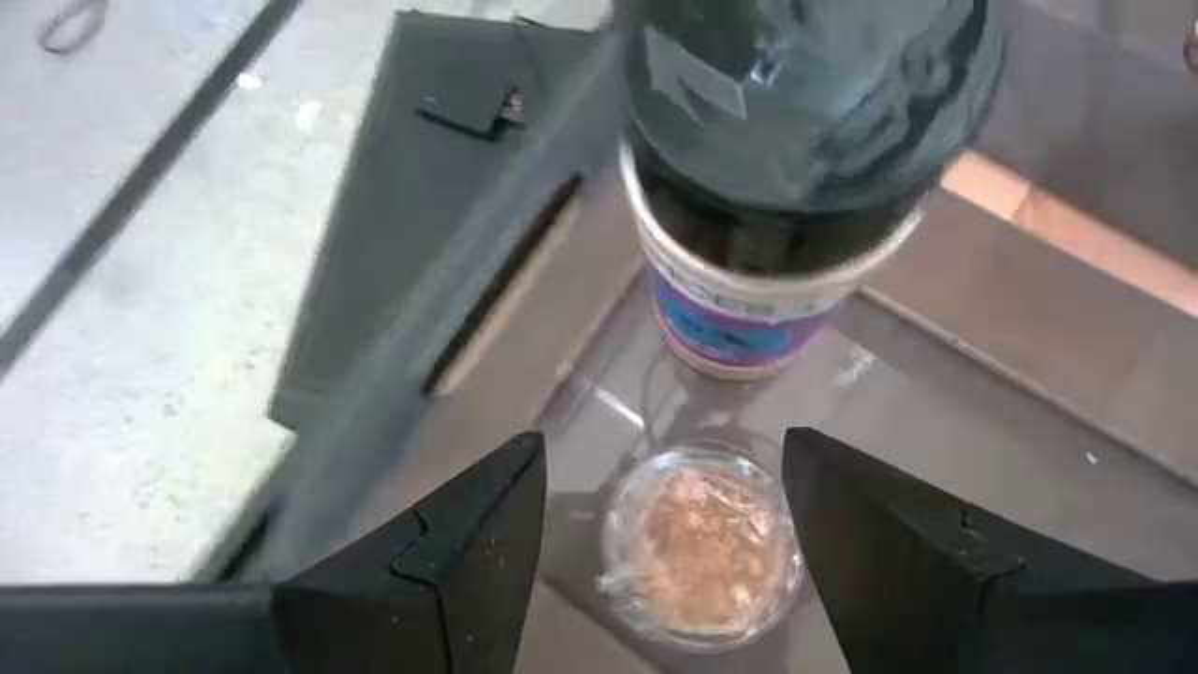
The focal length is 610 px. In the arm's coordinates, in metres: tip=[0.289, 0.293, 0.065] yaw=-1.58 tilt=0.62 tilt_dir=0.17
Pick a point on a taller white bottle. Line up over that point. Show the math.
Taller white bottle: at (749, 281)
Going straight down, the gripper lands at: (671, 469)
Offset right in the picture ≈ 0.015 m
Offset up in the picture ≈ 0.021 m
Picture right, in the arm's axes = (cos(yaw), sin(yaw)) = (cos(-1.58), sin(-1.58)) = (-0.009, -1.000)
Picture up, in the arm's axes = (-sin(yaw), cos(yaw)) = (1.000, -0.009)
Move = offset right × picture right + offset up × picture up = 0.015 × (-0.009, -1.000) + 0.021 × (1.000, -0.009) = (0.021, -0.015) m
Target = tip + move = (0.289, 0.293) + (0.021, -0.015) = (0.310, 0.278) m
Distance to move = √(0.021² + (-0.015)²) = 0.026 m
Lined up to begin with (within 0.02 m)? 0.026 ≥ 0.02, so no
